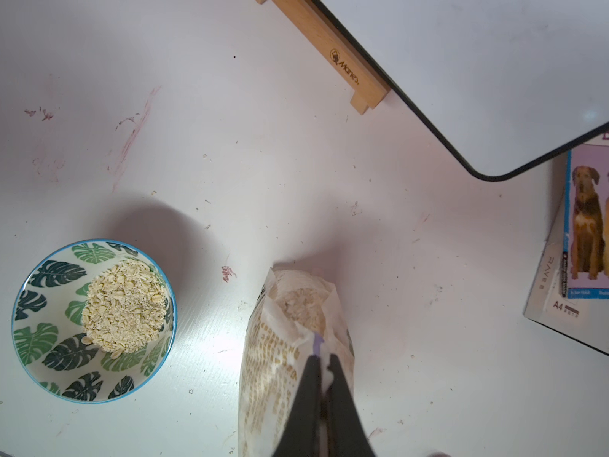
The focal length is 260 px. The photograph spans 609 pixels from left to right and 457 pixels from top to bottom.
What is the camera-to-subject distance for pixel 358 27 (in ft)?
0.730

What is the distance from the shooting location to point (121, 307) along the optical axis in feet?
0.811

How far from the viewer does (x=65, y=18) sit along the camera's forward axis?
270 mm

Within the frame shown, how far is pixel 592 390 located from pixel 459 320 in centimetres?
19.6

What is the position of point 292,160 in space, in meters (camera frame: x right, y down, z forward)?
(-0.012, -0.070, 0.281)

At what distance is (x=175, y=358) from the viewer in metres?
0.273

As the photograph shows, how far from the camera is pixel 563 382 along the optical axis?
297 millimetres

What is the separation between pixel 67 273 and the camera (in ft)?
0.761

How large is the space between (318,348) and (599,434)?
45.1 cm

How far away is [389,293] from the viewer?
0.286 meters

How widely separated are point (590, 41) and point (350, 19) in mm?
169

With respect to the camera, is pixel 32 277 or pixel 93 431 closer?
pixel 32 277

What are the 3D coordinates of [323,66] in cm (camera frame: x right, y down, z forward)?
(2.2, -16.9, 28.4)

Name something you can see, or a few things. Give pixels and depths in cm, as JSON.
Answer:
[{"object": "bowl", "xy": [53, 309], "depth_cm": 23.4}]

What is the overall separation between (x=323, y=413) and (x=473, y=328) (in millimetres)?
294

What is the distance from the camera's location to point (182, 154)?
27.5 centimetres
